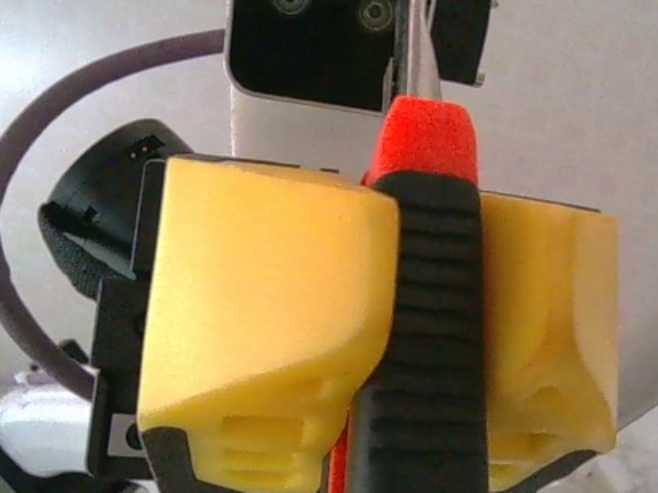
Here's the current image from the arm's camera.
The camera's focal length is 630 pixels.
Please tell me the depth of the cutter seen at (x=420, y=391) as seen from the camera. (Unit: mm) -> 62
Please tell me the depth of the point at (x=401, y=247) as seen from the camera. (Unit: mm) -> 69
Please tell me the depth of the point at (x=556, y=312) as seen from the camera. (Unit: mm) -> 61
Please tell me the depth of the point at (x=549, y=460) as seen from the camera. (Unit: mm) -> 80
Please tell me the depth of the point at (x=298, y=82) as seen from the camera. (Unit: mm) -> 143
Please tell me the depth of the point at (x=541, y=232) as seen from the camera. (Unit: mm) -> 64
